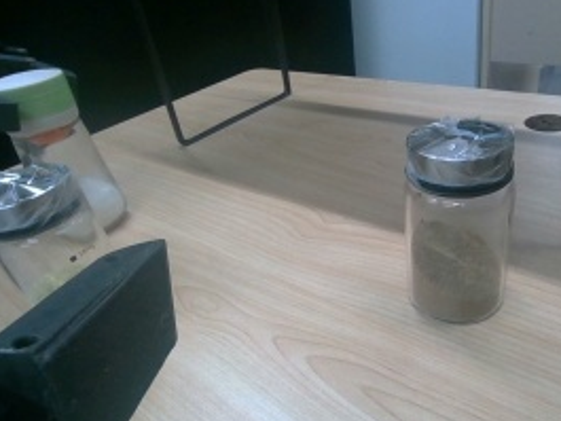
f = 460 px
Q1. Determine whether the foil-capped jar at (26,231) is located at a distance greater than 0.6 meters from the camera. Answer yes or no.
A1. no

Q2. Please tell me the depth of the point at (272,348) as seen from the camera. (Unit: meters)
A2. 0.313

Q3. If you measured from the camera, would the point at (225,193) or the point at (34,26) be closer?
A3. point at (225,193)

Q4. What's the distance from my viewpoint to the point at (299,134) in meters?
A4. 0.657

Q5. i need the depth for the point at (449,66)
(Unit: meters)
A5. 1.812

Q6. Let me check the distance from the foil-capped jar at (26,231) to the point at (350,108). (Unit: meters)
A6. 0.515

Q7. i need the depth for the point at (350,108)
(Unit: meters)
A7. 0.714

